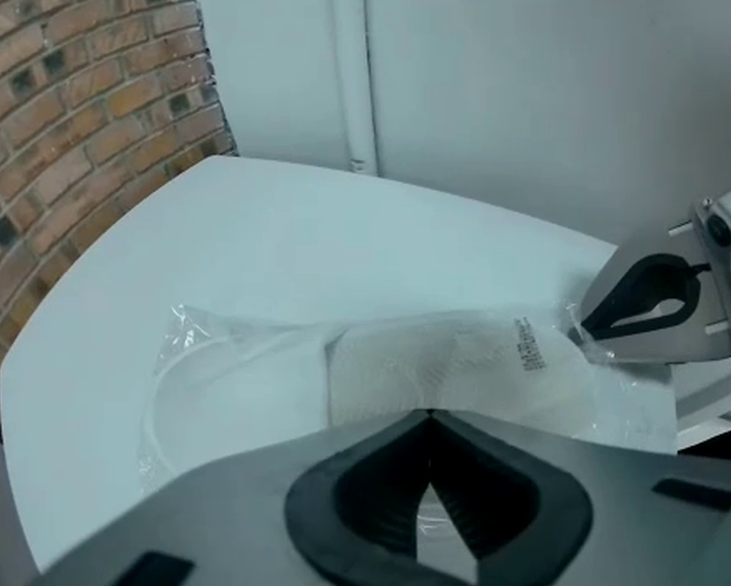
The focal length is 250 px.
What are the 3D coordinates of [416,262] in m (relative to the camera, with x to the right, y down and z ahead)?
(0.045, -0.027, 0.221)

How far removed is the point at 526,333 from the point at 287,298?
0.184m

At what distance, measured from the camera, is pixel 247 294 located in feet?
0.732

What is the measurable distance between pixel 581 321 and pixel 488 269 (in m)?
0.092

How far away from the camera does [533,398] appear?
0.393ft

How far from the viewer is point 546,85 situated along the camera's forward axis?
0.187 meters

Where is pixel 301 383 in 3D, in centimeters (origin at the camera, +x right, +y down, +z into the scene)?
(-4.4, 5.9, 16.6)

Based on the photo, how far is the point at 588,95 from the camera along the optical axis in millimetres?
164

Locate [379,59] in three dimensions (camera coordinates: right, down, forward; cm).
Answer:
(0.2, -31.7, 27.4)

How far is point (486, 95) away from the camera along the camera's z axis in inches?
9.32

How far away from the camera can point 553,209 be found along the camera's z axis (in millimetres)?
279

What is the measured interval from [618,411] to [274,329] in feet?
0.863

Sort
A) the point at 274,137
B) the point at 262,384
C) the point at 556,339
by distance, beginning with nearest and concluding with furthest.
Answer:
1. the point at 556,339
2. the point at 262,384
3. the point at 274,137

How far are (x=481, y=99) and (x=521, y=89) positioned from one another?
0.167 ft

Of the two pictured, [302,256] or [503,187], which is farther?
[503,187]

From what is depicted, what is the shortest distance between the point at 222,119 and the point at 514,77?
62.4 cm

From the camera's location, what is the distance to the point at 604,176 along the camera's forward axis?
206mm

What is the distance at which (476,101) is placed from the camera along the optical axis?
0.248 meters

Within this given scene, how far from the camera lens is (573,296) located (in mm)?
172

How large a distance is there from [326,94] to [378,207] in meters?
0.244

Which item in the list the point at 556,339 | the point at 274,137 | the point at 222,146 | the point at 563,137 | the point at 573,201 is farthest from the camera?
the point at 222,146

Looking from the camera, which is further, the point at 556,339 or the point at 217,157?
the point at 217,157

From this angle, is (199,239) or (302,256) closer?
(302,256)
